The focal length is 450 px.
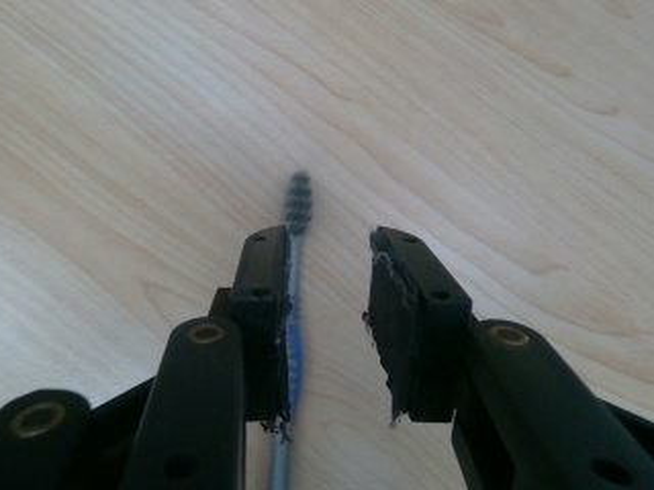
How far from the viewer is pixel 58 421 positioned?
2.11 inches

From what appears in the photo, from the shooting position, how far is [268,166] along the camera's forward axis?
0.670ft

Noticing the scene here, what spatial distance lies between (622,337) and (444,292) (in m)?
0.20

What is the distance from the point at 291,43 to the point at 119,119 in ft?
0.30

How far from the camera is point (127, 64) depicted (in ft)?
0.65

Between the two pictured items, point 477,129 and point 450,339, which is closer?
point 450,339

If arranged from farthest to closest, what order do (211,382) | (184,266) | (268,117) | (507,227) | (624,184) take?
(624,184) > (507,227) > (268,117) > (184,266) > (211,382)

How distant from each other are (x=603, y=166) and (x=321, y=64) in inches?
6.27

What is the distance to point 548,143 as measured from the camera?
244 mm

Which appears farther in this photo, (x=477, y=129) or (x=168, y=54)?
(x=477, y=129)

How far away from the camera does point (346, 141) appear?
0.22 m

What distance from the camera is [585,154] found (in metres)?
0.25

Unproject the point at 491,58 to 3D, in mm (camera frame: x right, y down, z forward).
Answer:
(87, -100, 245)

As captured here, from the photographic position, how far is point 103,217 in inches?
7.18

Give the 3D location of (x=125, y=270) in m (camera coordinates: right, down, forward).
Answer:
(-0.085, 0.011, 0.181)

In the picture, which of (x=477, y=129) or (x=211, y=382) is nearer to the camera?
(x=211, y=382)

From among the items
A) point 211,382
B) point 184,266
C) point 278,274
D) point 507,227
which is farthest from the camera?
point 507,227

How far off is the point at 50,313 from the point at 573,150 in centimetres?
26.5

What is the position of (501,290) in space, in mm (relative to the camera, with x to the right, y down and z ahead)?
(83, 22, 222)

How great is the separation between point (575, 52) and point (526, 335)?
244 millimetres

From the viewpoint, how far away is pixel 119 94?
19.3 centimetres

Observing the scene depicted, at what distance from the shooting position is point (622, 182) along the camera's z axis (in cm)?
25.0

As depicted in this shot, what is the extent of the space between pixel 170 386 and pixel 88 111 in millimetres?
175
